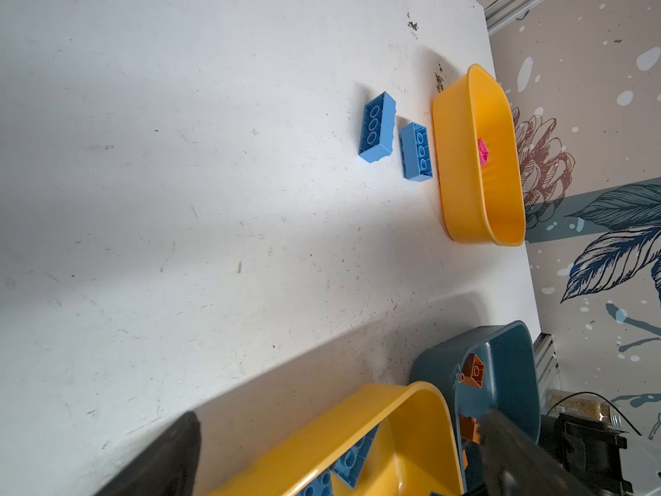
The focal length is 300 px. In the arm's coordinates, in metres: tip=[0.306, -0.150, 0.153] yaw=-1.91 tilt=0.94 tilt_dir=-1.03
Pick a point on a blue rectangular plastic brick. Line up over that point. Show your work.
Blue rectangular plastic brick: at (380, 110)
Where the gripper would land: (197, 373)
Error right in the image ≈ 0.153 m
Error up in the image ≈ 0.240 m
Image right, in the arm's axes = (cos(yaw), sin(yaw)) = (cos(-1.91), sin(-1.91)) = (-0.333, -0.943)
Image up, in the arm's axes = (-sin(yaw), cos(yaw)) = (0.943, -0.333)
Move = error right * image right + error up * image up = 0.153 * (-0.333, -0.943) + 0.240 * (0.943, -0.333) = (0.175, -0.224) m
New position = tip + move = (0.306, -0.150) + (0.175, -0.224) = (0.481, -0.374) m
Distance to move = sqrt(0.175^2 + (-0.224)^2) = 0.284 m
Lined up to begin with (within 0.02 m)? 0.284 >= 0.02, so no
